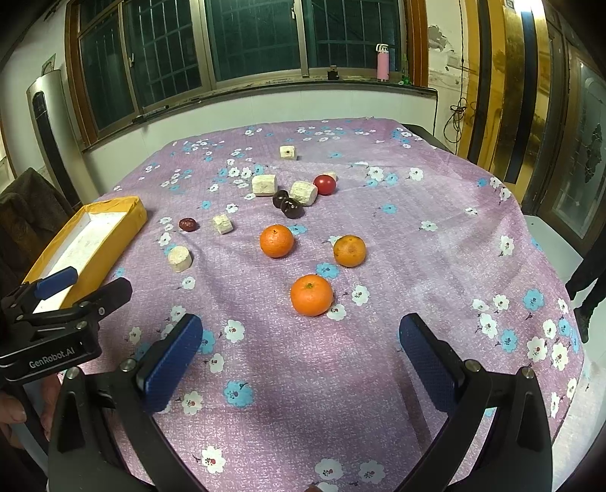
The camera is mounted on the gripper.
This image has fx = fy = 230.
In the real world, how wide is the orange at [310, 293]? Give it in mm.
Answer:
About 32 mm.
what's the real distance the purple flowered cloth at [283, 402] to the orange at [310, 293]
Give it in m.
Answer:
About 0.084 m.
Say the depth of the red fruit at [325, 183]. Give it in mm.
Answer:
About 301 mm.
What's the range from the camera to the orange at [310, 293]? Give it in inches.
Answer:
About 6.8 in.
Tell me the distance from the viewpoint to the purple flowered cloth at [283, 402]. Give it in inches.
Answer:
About 5.2 in.
